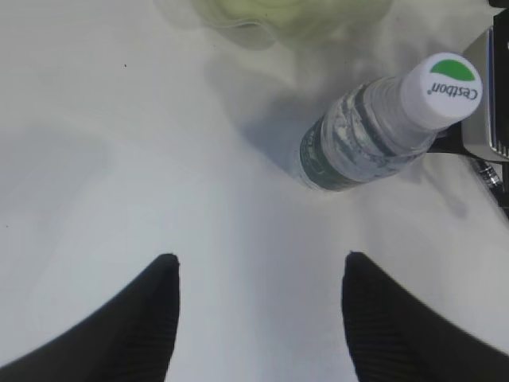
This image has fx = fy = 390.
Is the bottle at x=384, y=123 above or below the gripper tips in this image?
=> Above
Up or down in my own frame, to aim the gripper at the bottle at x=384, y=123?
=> Up
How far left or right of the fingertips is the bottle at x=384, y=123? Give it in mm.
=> Right by 65 mm
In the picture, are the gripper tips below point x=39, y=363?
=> No
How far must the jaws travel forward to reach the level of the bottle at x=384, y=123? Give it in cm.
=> About 10.2 cm
